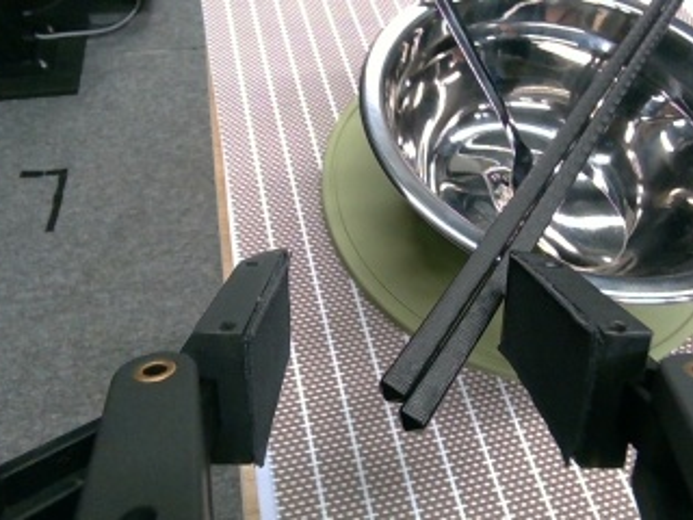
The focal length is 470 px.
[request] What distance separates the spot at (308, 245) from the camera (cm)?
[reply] 17.6 cm or so.
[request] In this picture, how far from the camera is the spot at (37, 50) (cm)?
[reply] Approximately 117.7 cm.
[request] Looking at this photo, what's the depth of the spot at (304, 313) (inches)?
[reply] Depth: 6.4 in.
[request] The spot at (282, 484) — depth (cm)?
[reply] The spot at (282, 484) sits about 13.6 cm away.
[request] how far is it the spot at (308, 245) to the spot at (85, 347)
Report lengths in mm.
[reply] Close to 810 mm.
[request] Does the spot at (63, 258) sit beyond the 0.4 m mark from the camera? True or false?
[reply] true
